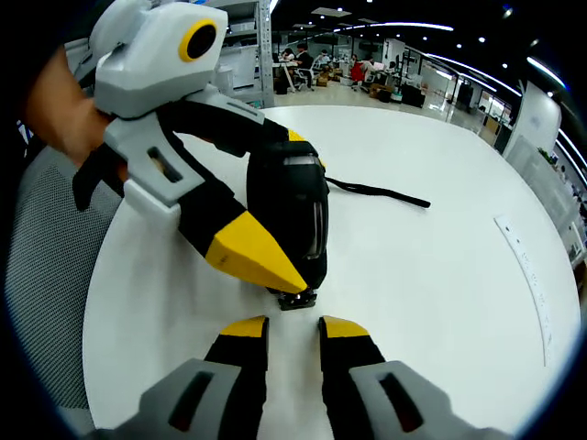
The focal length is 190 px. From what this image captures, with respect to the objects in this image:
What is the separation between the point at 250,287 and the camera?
0.136 m

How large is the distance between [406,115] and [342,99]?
328.1 cm

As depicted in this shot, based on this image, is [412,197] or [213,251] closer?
[213,251]

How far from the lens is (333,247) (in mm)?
157

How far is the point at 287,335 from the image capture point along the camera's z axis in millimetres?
113

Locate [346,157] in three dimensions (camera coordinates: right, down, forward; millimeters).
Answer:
(70, -95, 249)

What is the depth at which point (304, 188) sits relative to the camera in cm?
8.6

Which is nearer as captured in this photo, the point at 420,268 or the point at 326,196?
the point at 326,196

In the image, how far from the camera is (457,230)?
16.5cm

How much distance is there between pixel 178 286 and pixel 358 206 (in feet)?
0.596

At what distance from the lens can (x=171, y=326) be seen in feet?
0.364

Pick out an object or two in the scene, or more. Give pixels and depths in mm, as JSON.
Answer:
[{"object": "case", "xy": [289, 215], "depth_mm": 89}]

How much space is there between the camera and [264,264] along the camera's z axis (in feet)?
0.234

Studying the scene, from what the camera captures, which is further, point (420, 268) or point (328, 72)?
point (328, 72)

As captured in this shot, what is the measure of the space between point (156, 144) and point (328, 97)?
12.591 feet

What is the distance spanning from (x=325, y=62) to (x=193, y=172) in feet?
17.915

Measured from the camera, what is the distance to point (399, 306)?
0.121m

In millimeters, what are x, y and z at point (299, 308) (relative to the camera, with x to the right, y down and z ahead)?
(3, 56, 124)
